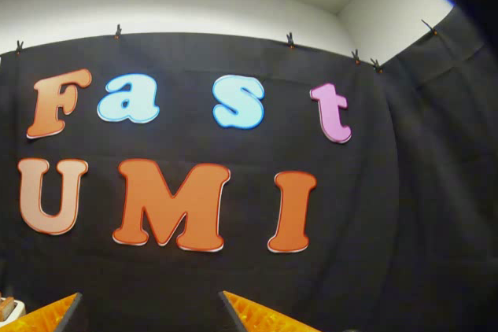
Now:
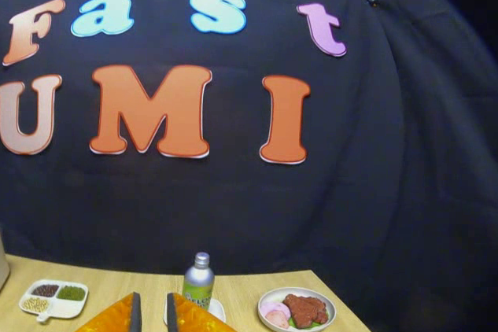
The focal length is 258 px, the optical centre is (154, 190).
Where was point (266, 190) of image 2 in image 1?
[272, 274]
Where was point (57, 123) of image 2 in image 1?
[81, 208]
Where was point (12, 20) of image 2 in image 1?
[37, 84]
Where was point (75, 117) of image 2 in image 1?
[98, 203]
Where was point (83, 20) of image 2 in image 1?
[110, 100]
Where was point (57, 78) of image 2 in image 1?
[83, 164]
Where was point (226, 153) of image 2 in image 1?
[238, 245]
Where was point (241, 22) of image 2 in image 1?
[259, 114]
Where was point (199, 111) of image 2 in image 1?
[216, 209]
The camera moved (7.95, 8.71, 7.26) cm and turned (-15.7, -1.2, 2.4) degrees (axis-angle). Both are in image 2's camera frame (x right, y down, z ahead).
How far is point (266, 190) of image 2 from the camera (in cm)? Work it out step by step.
In image 1: (272, 274)
Lens distortion: too large to triangulate
Depth ≈ 71.6 cm
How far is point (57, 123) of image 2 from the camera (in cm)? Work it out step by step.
In image 1: (81, 208)
Lens distortion: too large to triangulate
Depth ≈ 75.5 cm
